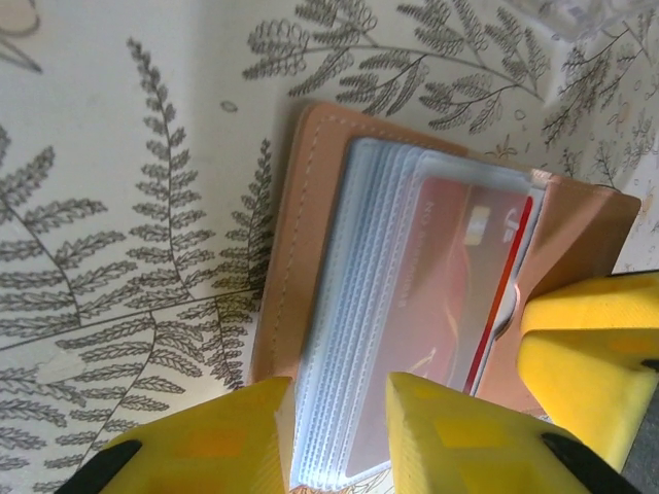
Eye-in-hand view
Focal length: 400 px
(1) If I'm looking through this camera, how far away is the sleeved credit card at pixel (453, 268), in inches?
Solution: 4.3 inches.
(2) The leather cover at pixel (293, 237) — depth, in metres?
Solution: 0.087 metres.
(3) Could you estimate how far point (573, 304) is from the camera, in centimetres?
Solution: 14.5 centimetres.
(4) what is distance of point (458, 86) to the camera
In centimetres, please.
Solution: 11.1 centimetres.
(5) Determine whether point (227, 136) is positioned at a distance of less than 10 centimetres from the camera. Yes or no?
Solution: Yes.
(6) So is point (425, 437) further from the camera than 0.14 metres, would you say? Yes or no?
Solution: No.
